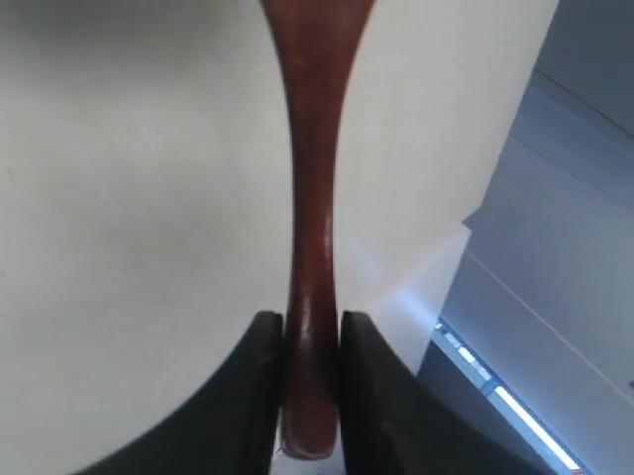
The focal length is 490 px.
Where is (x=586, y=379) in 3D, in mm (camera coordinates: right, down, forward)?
(689, 412, 1250)

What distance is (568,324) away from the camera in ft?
3.787

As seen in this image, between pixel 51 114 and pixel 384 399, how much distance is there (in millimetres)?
157

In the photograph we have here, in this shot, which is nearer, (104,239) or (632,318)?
(104,239)

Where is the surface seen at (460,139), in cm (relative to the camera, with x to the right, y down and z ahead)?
(12.8, -6.9, 43.3)

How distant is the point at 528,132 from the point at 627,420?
874 mm

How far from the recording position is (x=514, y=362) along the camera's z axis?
1.474 m

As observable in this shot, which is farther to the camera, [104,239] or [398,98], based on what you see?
[398,98]

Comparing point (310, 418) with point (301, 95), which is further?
point (310, 418)

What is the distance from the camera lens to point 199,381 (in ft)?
1.330

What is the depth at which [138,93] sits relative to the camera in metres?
0.192

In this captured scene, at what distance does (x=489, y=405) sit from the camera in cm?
190.4

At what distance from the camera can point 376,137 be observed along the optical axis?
0.334 m

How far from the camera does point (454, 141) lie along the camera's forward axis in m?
0.428

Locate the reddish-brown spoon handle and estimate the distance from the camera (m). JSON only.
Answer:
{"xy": [314, 178], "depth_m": 0.096}

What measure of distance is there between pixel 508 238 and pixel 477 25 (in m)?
0.890

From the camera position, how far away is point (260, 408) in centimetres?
7.6

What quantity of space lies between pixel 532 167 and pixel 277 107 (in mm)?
819
